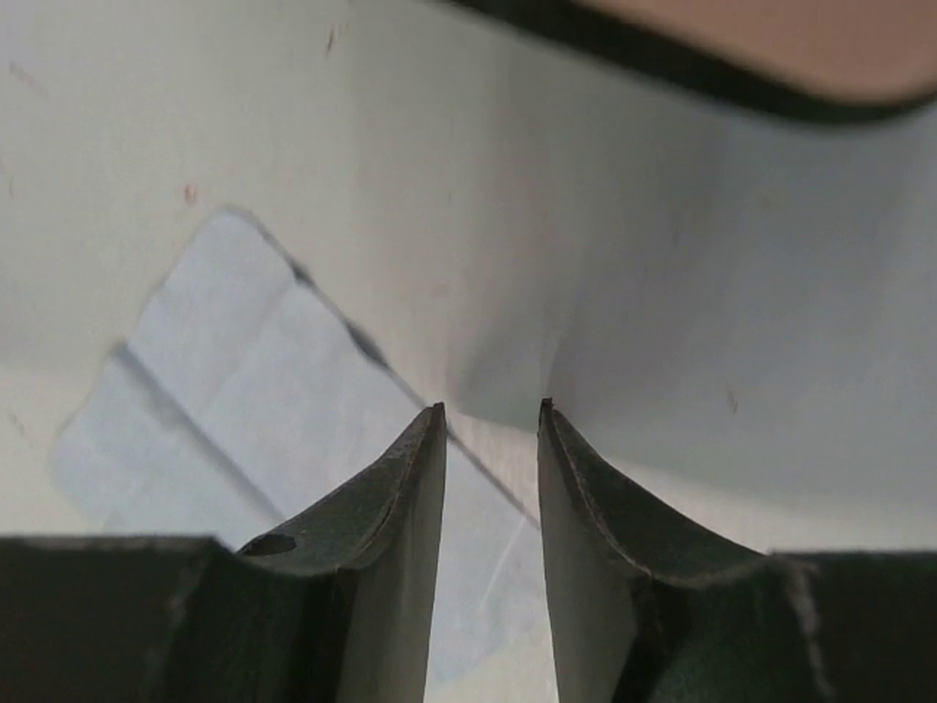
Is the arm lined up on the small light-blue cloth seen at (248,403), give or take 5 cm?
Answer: No.
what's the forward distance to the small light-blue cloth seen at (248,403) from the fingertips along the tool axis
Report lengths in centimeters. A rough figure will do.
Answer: Around 2 cm.
